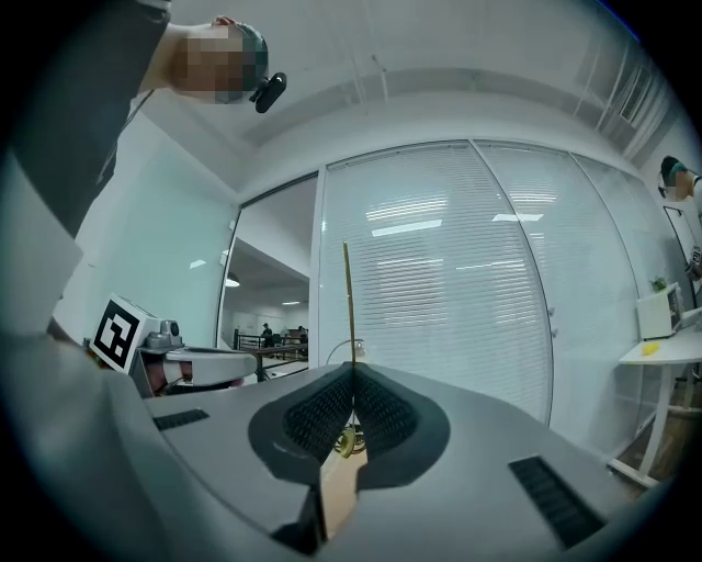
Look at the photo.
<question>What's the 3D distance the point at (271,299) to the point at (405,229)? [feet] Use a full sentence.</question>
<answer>The point at (405,229) lies at a distance from the point at (271,299) of about 12.3ft.</answer>
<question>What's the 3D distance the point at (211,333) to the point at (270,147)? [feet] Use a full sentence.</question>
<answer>The point at (270,147) lies at a distance from the point at (211,333) of about 6.6ft.</answer>
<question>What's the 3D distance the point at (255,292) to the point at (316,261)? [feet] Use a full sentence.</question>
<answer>The point at (316,261) lies at a distance from the point at (255,292) of about 11.3ft.</answer>
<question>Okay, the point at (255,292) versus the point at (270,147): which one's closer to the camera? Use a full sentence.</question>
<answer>Comparing the point at (255,292) with the point at (270,147), the nearer to the camera is the point at (270,147).</answer>
